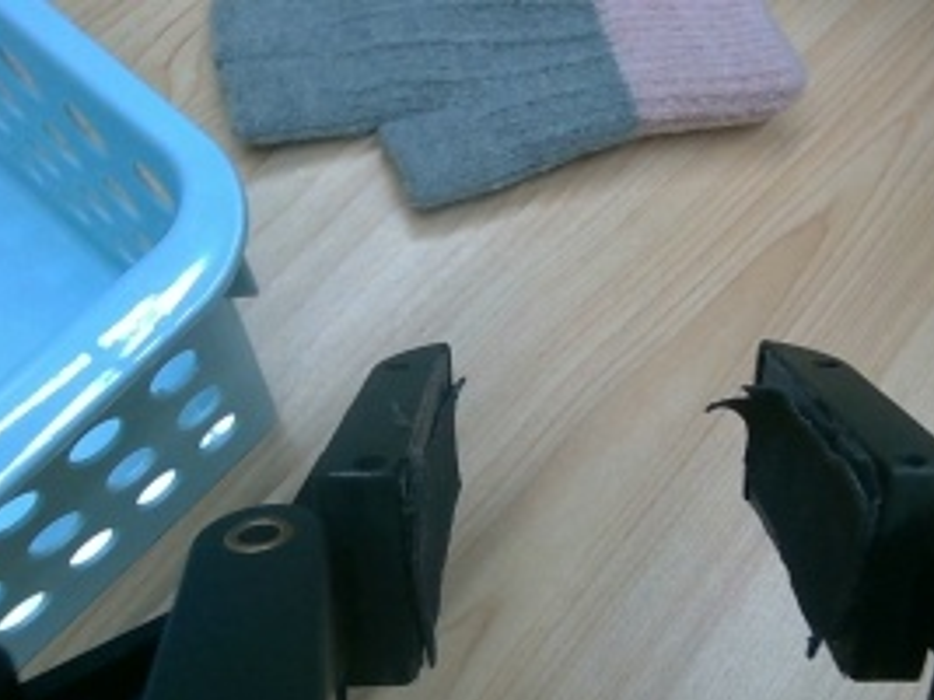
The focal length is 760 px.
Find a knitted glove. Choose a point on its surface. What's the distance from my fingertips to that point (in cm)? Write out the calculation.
Where the fingertips would meet: pixel (586, 387), depth ≈ 10.8 cm
Knitted glove: pixel (498, 85), depth ≈ 20.8 cm
Forward = object depth - fingertip depth = 20.8 - 10.8 = 10.0 cm
Right of the fingertips ≈ -2.0 cm
Down from the fingertips ≈ -8.7 cm
Distance = √(forward² + right² + down²) = √(10.0² + (-2.0)² + (-8.7)²) = 13.4 cm
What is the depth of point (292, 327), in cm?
18.2
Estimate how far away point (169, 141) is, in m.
0.099
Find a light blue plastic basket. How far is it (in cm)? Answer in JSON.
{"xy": [40, 397], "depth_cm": 8.6}
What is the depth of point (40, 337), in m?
0.171
